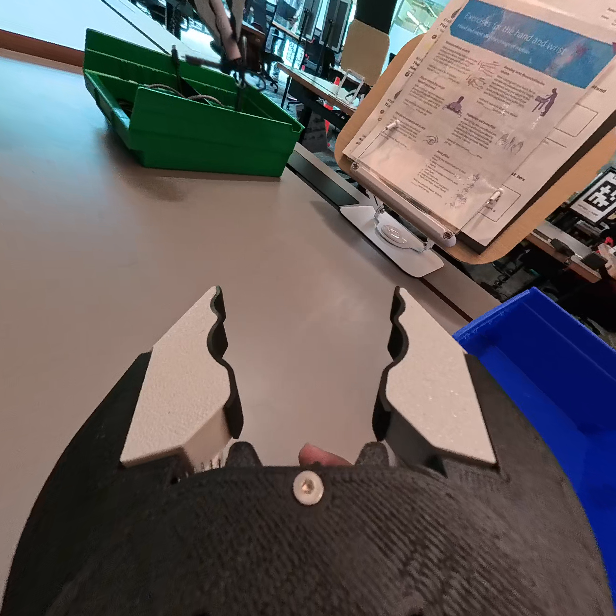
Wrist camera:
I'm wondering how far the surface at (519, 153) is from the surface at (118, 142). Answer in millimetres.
The estimated distance from the surface at (519, 153) to the surface at (118, 142) is 596 mm.
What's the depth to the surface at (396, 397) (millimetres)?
The surface at (396, 397) lies at roughly 72 mm from the camera.
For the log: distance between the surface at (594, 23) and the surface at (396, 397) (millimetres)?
Between the surface at (594, 23) and the surface at (396, 397), the distance is 585 mm.
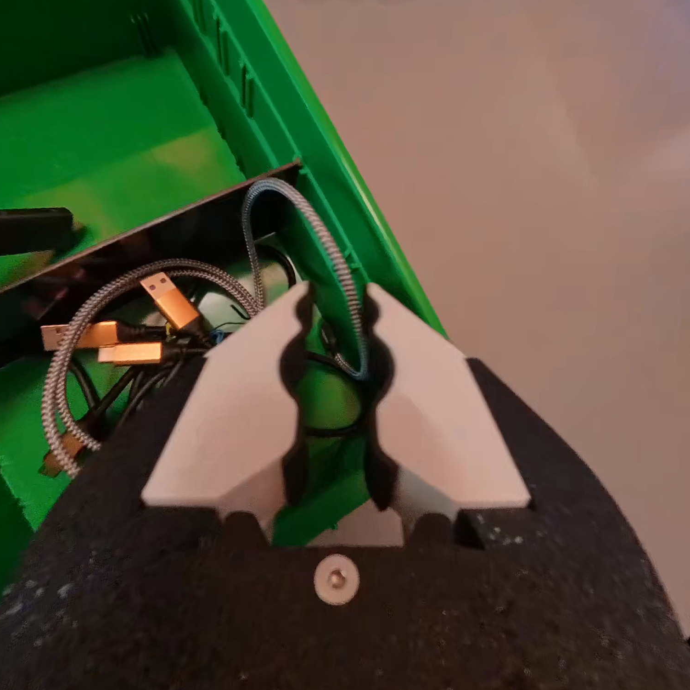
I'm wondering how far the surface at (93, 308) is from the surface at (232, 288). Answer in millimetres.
The estimated distance from the surface at (93, 308) to the surface at (232, 288) is 63 mm.
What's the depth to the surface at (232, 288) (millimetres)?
The surface at (232, 288) lies at roughly 196 mm from the camera.
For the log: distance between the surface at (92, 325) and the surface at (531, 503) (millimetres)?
Between the surface at (92, 325) and the surface at (531, 503), the distance is 189 mm.
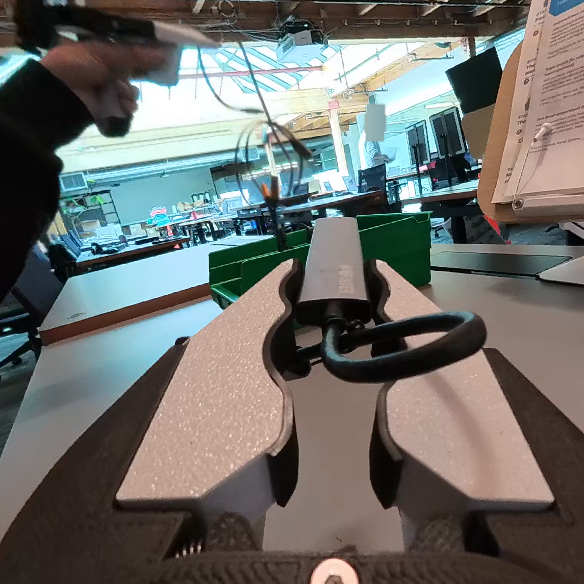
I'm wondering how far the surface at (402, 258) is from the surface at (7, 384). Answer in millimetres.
The estimated distance from the surface at (402, 258) to the surface at (7, 384) is 3533 mm.
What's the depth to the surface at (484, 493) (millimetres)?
The surface at (484, 493) lies at roughly 60 mm from the camera.
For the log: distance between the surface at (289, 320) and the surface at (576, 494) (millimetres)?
Between the surface at (289, 320) and the surface at (576, 494), the distance is 68 mm.
